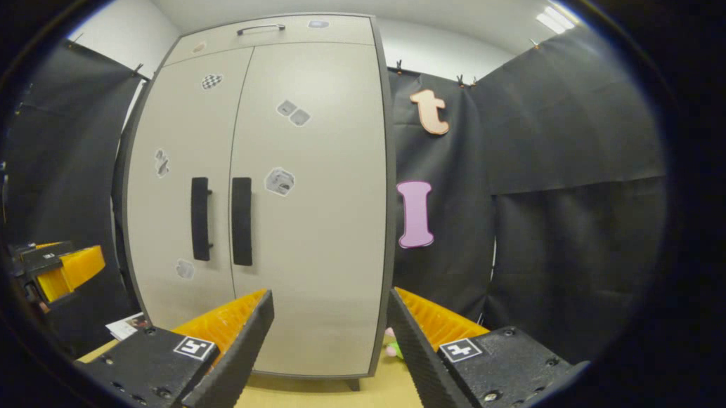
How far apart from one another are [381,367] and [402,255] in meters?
0.513

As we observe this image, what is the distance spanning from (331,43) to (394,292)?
0.493 m

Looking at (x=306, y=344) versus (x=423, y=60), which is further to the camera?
(x=423, y=60)

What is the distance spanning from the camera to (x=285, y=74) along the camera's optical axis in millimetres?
332

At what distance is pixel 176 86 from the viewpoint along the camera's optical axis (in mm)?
281

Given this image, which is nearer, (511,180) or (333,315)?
(333,315)

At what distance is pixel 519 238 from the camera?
84.6 centimetres

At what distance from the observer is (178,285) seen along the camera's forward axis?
290mm

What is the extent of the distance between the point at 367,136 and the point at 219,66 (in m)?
0.354

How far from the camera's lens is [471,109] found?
3.439 ft

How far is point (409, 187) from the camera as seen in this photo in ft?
3.005

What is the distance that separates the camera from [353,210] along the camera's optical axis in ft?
1.141

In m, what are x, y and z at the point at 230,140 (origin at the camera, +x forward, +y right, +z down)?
(0.314, -0.216, -0.122)

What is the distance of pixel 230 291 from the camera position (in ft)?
1.033

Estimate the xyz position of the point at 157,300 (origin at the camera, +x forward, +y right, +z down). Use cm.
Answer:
(27.6, -41.7, 23.6)

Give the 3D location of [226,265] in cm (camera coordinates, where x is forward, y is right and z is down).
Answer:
(31.4, -22.5, 11.9)

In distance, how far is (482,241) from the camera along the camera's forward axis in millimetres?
975

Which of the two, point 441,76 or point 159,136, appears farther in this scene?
point 441,76

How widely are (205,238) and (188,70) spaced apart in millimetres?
415

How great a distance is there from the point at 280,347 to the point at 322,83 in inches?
22.09

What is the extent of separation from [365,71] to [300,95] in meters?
0.136
